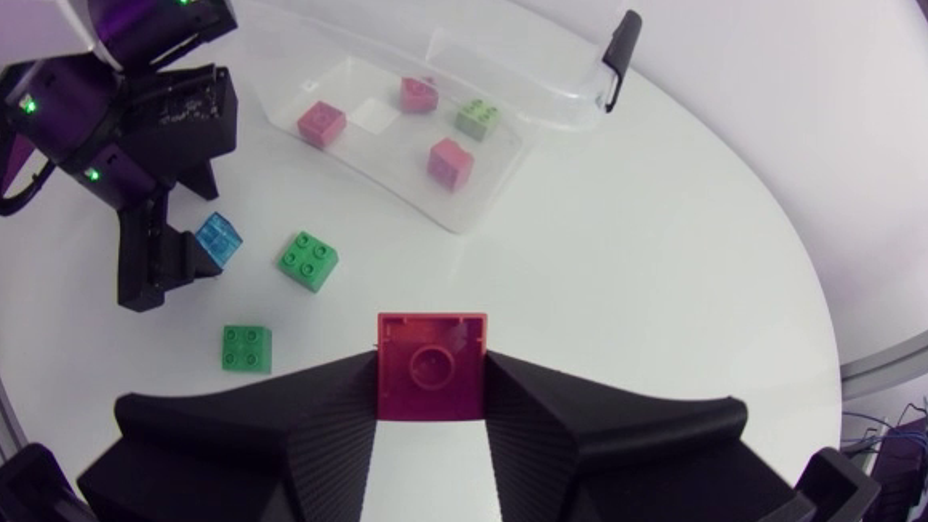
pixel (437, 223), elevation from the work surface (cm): 0.0
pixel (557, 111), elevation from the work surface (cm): 16.9
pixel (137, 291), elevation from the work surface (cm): 10.2
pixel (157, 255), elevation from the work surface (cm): 9.9
